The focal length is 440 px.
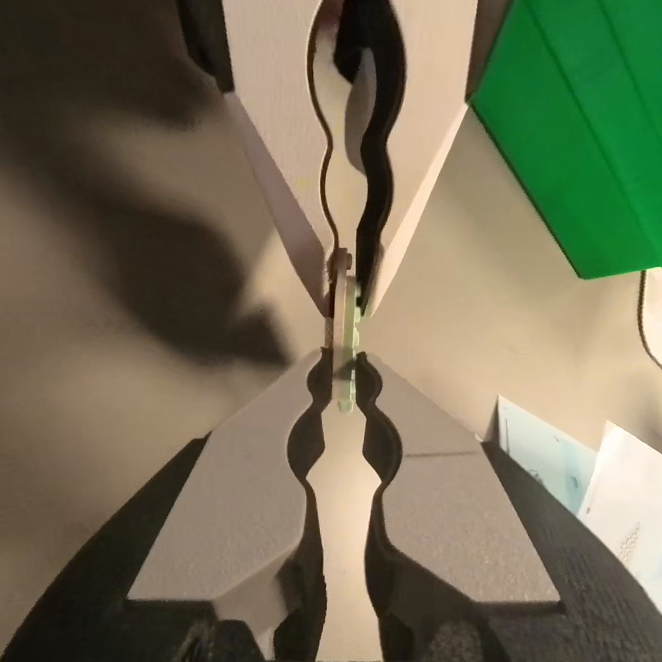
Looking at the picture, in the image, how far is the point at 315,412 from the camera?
0.10 meters

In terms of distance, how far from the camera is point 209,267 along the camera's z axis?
168 millimetres

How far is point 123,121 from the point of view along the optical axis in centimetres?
16.3

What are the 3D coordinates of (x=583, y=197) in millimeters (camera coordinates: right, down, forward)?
(159, -80, 284)

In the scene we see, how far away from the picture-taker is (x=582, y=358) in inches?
12.32

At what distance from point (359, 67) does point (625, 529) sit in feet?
0.78

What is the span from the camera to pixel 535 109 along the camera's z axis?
264mm

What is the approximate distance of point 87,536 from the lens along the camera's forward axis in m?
0.13

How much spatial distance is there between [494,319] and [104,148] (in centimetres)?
20.7

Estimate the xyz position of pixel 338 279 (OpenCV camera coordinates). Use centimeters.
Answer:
(0.3, -1.4, 13.6)

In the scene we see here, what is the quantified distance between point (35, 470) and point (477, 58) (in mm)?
165

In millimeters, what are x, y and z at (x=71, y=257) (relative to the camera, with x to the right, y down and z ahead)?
(-79, -20, 143)

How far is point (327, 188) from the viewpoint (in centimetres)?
20.9

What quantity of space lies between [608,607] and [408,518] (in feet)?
0.10

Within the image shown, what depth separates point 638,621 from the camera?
5.4 centimetres

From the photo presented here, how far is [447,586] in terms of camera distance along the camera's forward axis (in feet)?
0.20
